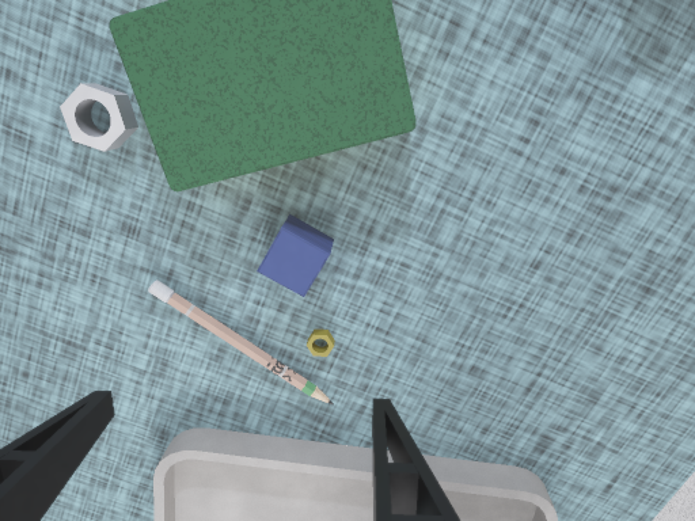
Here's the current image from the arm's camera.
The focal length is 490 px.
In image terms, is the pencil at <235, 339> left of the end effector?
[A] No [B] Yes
[B] Yes

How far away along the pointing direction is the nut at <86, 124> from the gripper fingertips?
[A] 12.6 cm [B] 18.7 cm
[A] 12.6 cm

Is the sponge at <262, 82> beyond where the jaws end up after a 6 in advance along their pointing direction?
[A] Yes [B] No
[B] No

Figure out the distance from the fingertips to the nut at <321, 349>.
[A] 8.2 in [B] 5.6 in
[B] 5.6 in

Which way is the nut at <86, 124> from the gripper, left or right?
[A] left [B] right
[A] left

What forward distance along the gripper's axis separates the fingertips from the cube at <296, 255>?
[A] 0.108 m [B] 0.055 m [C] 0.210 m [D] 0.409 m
[A] 0.108 m

